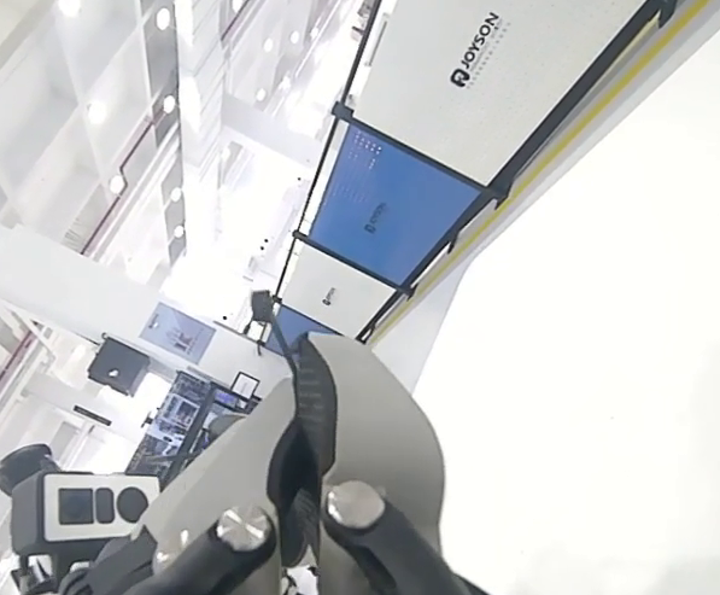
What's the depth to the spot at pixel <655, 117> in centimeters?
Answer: 45cm.
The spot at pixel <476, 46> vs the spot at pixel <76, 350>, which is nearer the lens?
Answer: The spot at pixel <476, 46>.
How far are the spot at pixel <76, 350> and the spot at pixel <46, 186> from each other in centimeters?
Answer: 219cm.
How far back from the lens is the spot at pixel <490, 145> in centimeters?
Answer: 297cm.
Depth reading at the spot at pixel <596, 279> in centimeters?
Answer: 40cm.
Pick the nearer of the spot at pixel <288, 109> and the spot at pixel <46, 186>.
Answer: The spot at pixel <46, 186>.
